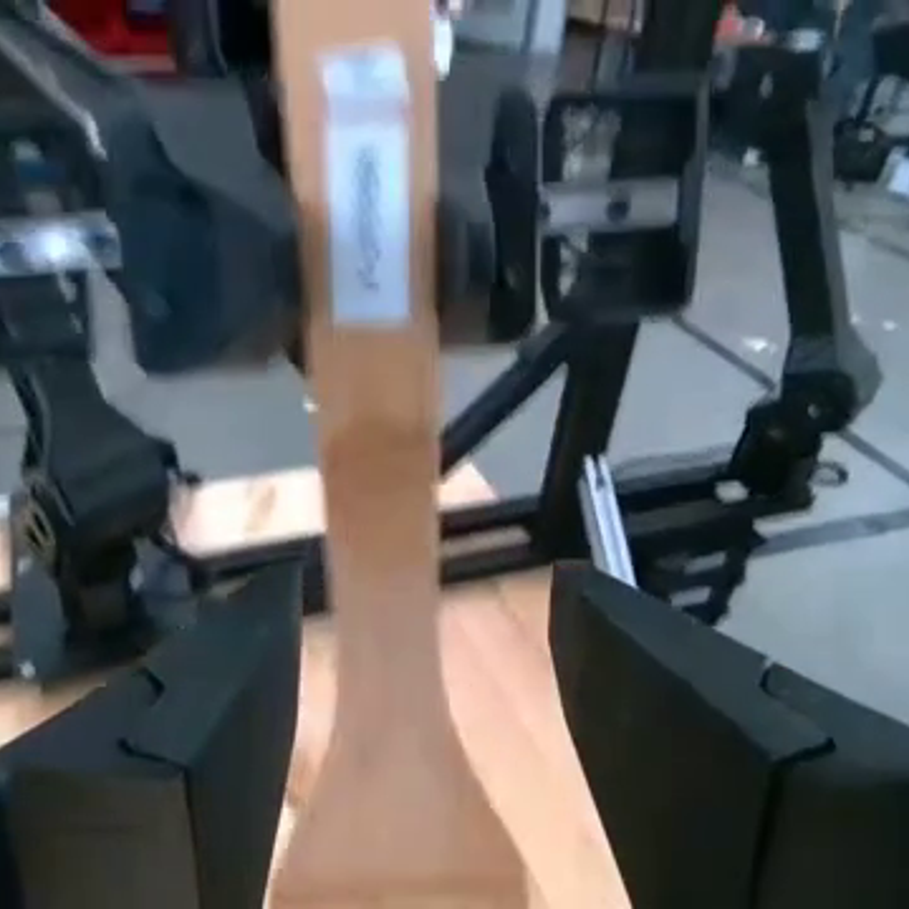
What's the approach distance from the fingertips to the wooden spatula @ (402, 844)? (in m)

around 0.026 m

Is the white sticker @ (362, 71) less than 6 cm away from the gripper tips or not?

no

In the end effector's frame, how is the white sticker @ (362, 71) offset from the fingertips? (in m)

0.009 m left, 0.068 m up, 0.029 m forward

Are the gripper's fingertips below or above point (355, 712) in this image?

above

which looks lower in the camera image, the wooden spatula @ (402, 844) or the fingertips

the wooden spatula @ (402, 844)

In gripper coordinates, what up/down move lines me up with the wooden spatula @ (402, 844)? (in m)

0.067 m down

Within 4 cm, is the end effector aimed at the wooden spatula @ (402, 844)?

no

